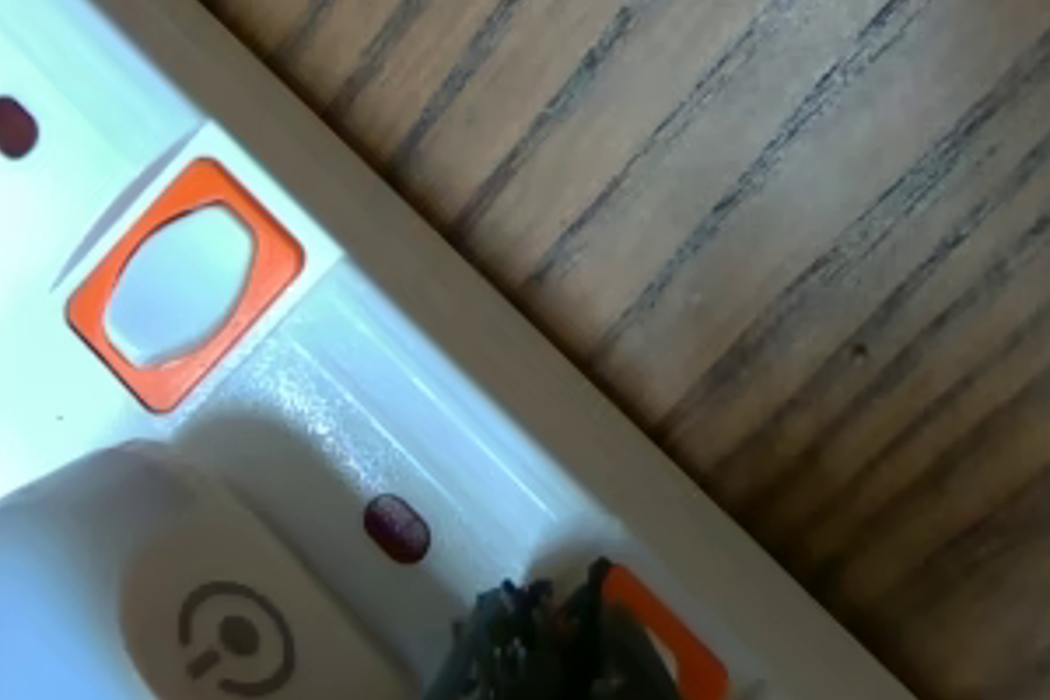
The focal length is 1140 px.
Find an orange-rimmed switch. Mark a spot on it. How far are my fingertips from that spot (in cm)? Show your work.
Where the fingertips would meet: pixel (575, 656), depth: about 9.5 cm
Orange-rimmed switch: pixel (194, 274), depth: about 10.7 cm
Ahead = object depth - fingertip depth = 10.7 - 9.5 = 1.2 cm
Right of the fingertips: about -3.6 cm
Down from the fingertips: about -3.1 cm
Total distance = sqrt(ahead^2 + right^2 + down^2) = sqrt(1.2^2 + (-3.6)^2 + (-3.1)^2) = 4.9 cm
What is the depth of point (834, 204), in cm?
10.9
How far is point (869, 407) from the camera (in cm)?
11.1
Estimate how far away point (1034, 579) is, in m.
0.109
